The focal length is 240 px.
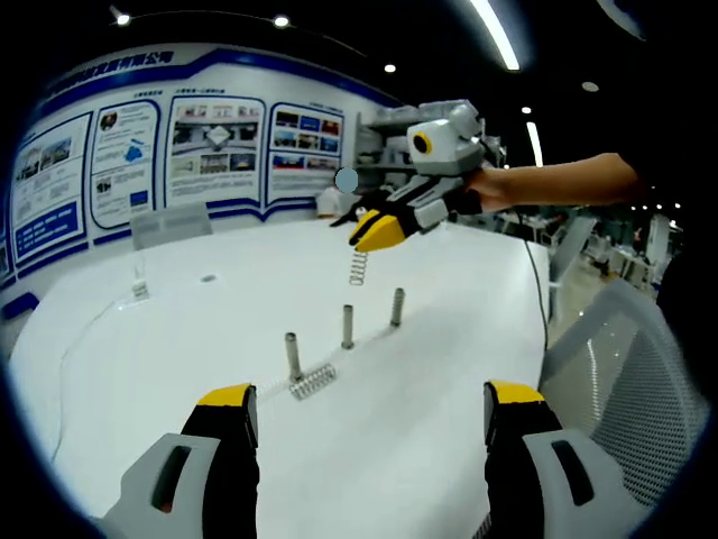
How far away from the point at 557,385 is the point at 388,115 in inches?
121.50

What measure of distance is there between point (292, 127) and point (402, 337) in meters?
2.508

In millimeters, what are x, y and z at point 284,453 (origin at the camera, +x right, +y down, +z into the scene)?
(-67, 147, 147)

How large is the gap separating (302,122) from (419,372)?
264.9 centimetres

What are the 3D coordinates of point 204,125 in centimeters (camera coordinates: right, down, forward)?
(-140.8, -130.7, 140.5)

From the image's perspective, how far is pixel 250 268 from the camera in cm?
52.9

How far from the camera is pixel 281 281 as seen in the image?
475mm

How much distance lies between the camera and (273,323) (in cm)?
32.9

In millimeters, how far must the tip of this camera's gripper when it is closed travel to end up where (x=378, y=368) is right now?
154

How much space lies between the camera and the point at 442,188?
22.5 cm

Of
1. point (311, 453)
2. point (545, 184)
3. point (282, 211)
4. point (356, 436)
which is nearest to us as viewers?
point (311, 453)

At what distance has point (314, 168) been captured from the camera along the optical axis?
2441 mm

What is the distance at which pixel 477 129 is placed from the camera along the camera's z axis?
20.0 cm

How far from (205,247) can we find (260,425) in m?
0.738

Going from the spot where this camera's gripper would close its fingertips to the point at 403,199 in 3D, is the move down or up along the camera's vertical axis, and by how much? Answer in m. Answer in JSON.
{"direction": "up", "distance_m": 0.146}

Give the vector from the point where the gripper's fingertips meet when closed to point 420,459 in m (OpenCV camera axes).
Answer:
(0.041, 0.094, 0.034)

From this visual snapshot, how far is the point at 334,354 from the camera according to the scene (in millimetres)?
280

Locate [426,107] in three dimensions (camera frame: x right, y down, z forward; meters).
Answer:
(0.679, -1.877, 2.118)

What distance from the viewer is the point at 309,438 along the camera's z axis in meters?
0.166

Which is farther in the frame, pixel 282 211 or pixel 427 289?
pixel 282 211

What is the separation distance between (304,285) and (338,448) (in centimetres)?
34.4

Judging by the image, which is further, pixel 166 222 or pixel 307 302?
pixel 166 222

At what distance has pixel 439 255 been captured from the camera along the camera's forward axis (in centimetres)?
75.5

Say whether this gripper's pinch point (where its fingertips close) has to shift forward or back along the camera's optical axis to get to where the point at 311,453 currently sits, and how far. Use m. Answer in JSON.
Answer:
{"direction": "forward", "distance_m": 0.036}

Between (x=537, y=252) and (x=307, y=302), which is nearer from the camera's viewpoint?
(x=307, y=302)

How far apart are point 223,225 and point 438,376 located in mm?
2263

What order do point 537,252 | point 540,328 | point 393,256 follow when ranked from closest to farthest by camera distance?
point 540,328
point 393,256
point 537,252
